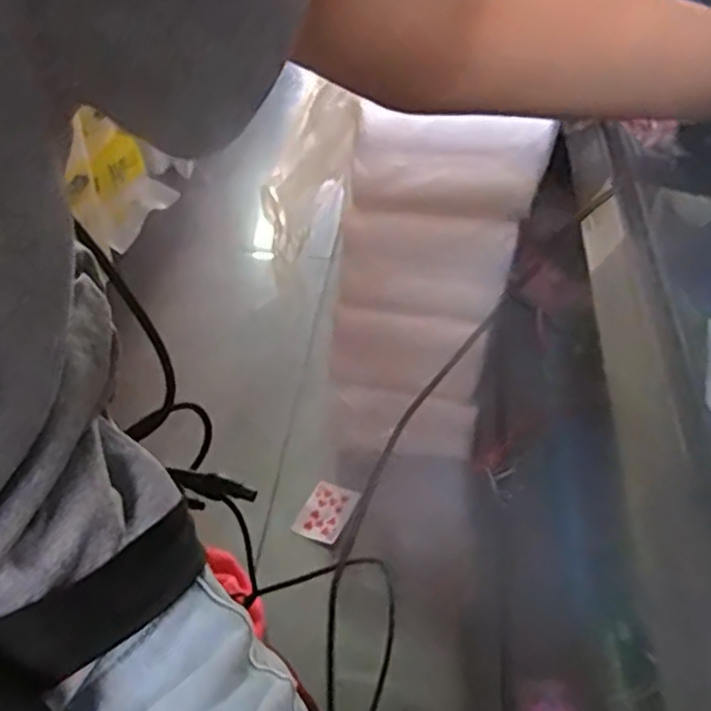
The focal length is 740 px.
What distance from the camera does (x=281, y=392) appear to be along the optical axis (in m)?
1.062

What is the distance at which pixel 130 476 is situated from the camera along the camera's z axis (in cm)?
30.6

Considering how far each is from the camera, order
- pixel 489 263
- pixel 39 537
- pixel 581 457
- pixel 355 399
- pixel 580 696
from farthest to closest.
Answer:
pixel 355 399
pixel 489 263
pixel 581 457
pixel 580 696
pixel 39 537

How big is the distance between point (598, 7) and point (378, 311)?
49.2 cm

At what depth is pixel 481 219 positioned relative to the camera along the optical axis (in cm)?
74.6

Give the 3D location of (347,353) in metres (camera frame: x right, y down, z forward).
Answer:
(-0.013, -0.002, 0.868)

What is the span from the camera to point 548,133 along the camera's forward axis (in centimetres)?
66.1

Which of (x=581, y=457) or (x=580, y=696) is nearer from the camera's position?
(x=580, y=696)

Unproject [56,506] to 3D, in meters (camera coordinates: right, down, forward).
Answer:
(-0.107, 0.054, 0.249)

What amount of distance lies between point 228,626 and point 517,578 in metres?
0.392

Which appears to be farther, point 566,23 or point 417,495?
point 417,495

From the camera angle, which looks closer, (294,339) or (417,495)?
(417,495)

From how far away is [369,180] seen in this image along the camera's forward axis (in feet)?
2.396

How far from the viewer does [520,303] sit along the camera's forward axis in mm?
879

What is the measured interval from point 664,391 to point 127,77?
370 mm

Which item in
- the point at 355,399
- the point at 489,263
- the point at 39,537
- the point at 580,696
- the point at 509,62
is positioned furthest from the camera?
the point at 355,399

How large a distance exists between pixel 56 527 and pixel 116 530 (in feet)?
0.108

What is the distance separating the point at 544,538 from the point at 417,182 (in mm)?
342

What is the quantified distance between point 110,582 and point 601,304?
40.7 cm

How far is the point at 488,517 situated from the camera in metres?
0.698

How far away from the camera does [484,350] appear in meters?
0.856

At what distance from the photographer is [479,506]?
716 mm

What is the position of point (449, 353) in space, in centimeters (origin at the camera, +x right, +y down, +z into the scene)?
(9.7, -0.2, 82.7)
